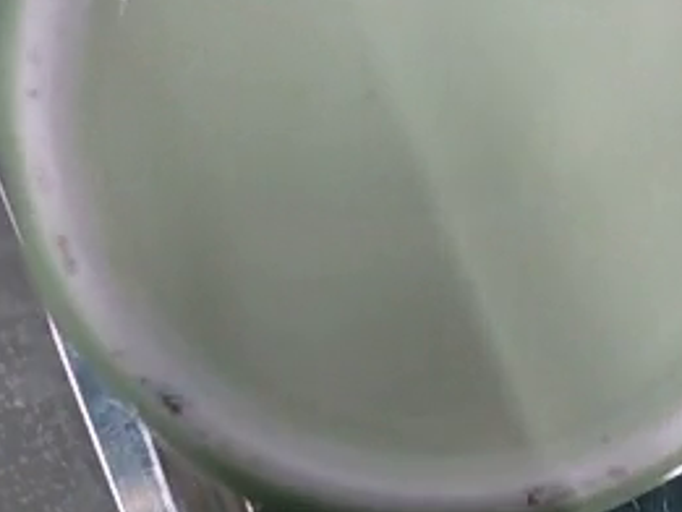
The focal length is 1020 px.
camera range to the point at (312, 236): 9 centimetres
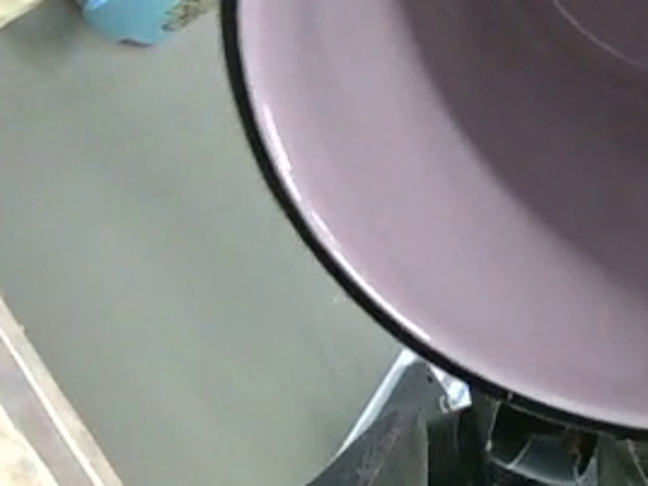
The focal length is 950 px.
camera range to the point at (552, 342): 12 centimetres
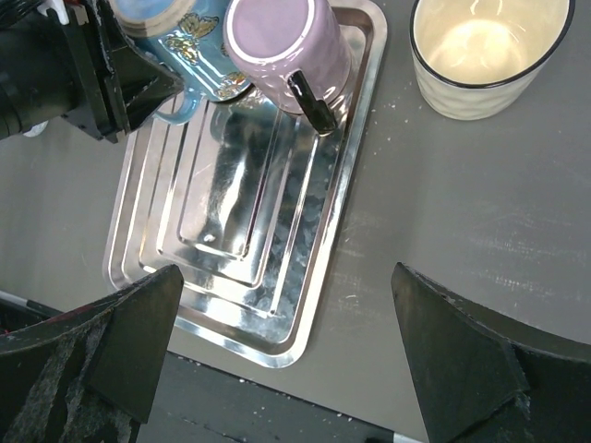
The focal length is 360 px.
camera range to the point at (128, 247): 42 centimetres
